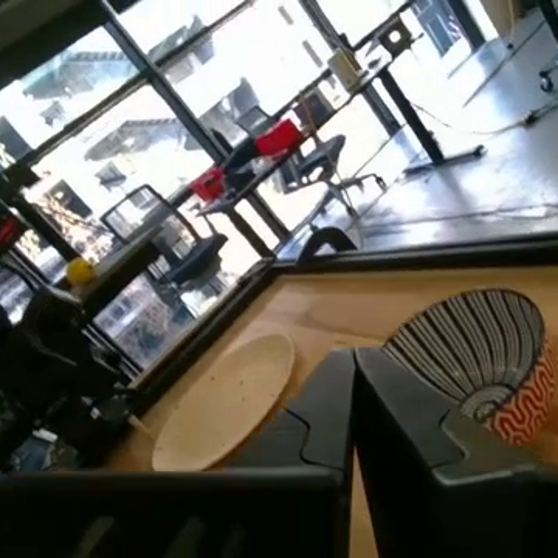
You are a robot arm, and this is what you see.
Compute the distance from the fingertips to the bowl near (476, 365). Answer in metres.
0.268
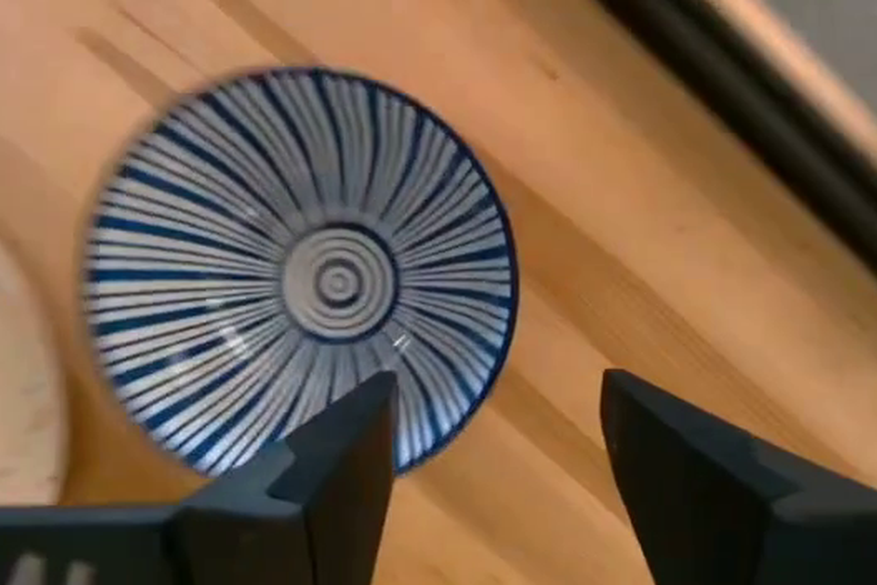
Compute the distance from the fingertips to the bowl near (304, 273). Answer in metres.
0.108
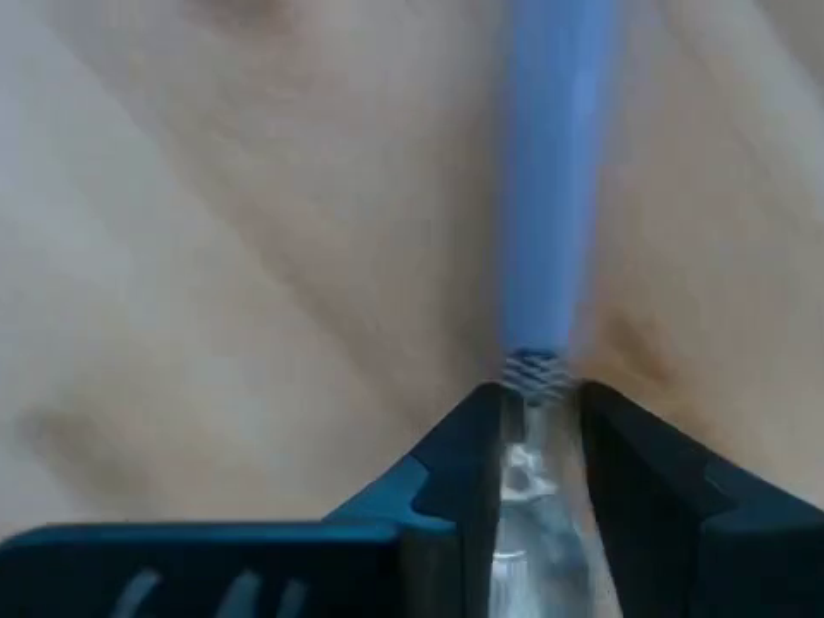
Compute the distance from the fingertips to the lilac-handled spoon near (548, 155). Answer in metres.
0.048
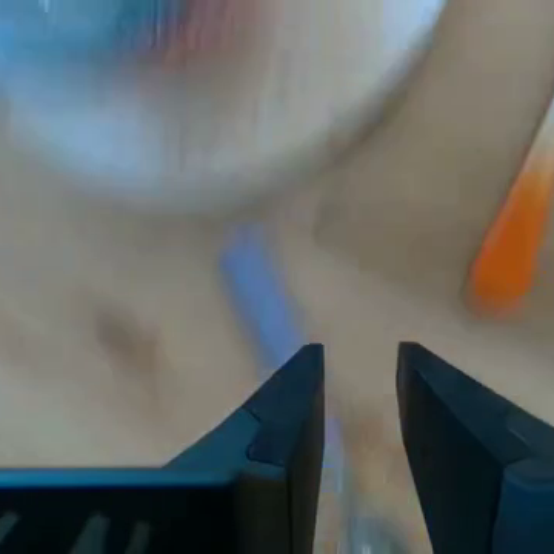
Compute the distance from the fingertips to the orange-handled fork near (517, 231). Answer in metres.
0.081
